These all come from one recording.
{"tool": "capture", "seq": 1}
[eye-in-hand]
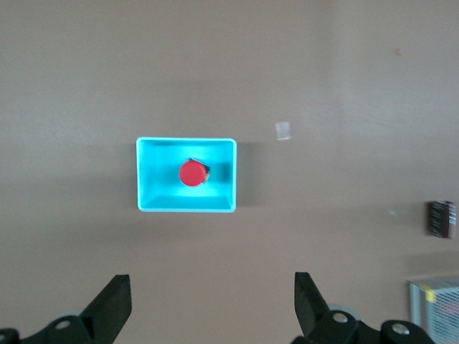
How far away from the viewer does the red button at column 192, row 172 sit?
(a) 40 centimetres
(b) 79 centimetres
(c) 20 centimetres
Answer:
a
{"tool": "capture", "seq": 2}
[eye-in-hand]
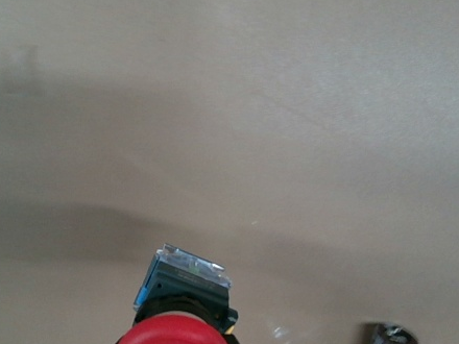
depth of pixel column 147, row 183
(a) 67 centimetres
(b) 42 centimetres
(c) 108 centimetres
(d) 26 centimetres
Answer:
d
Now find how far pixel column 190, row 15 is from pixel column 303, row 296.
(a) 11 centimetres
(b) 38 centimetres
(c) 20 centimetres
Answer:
c
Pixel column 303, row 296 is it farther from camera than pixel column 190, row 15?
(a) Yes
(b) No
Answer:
a
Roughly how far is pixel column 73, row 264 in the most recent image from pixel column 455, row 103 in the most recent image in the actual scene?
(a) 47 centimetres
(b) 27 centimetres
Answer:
b
